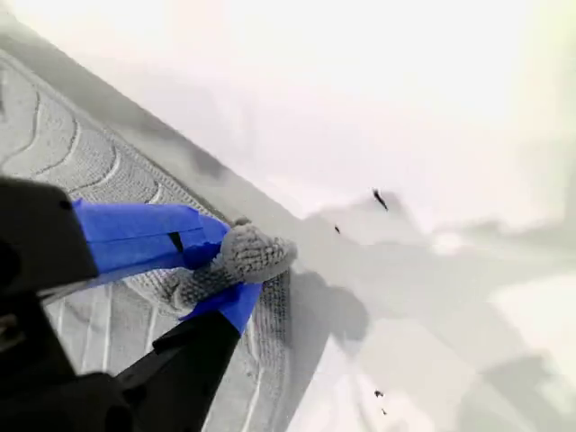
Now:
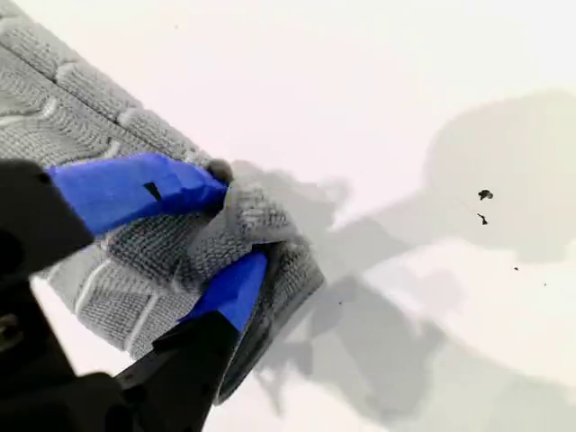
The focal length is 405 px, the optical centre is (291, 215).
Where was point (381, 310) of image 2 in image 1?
out of view
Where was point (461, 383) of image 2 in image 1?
out of view
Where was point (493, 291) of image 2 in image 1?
out of view
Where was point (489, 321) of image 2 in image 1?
out of view
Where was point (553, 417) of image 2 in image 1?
out of view
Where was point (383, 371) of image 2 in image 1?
out of view
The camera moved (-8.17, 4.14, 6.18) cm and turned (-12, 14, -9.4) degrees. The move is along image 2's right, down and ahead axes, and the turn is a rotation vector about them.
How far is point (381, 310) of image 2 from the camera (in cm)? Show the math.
In image 1: out of view, so can't triangulate
Depth ≈ 16.1 cm
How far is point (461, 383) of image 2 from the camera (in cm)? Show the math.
In image 1: out of view, so can't triangulate
Depth ≈ 16.3 cm
